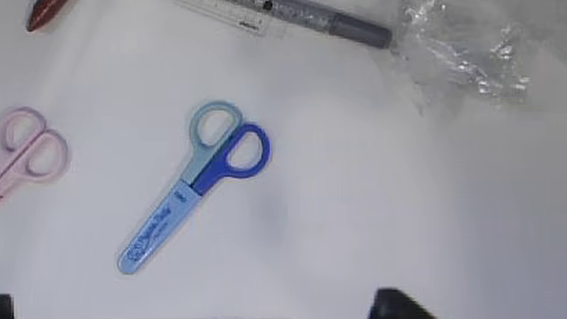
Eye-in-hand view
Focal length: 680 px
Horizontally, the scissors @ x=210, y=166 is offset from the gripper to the right.
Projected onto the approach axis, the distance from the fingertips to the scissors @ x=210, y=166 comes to 279mm.
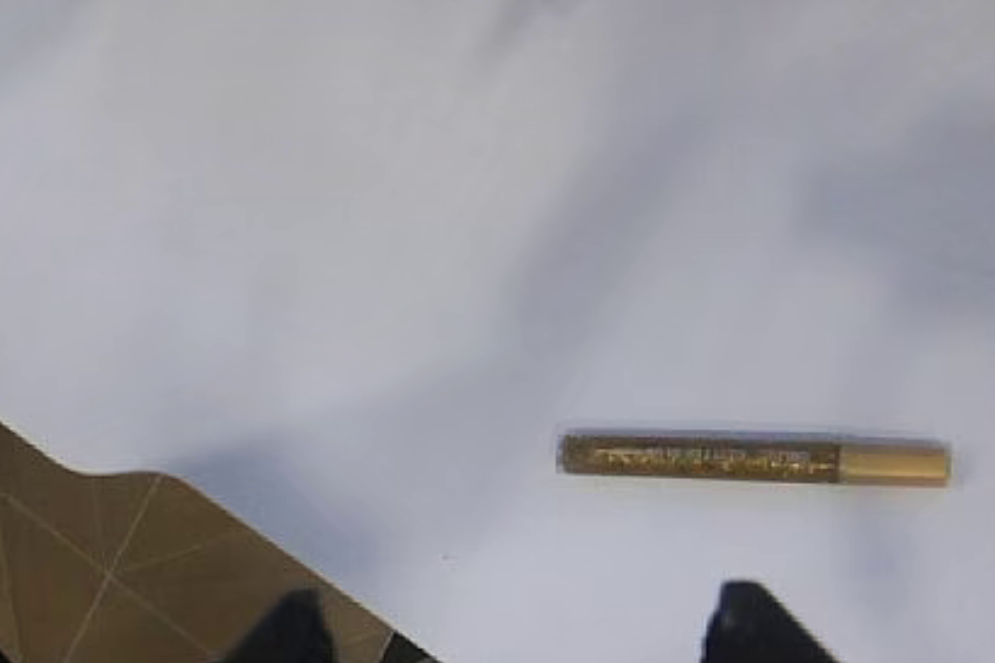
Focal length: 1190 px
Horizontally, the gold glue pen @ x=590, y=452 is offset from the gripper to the right.
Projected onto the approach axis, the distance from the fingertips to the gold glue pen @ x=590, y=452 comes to 268mm.
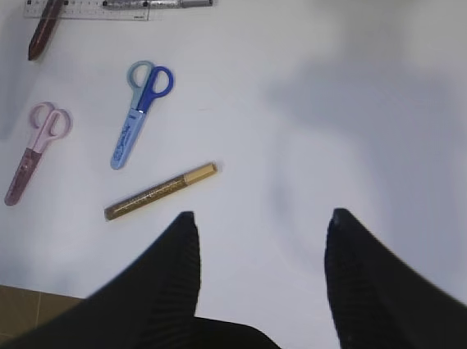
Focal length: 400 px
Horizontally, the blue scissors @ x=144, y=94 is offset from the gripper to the left.
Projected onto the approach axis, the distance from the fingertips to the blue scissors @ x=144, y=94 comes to 327mm.
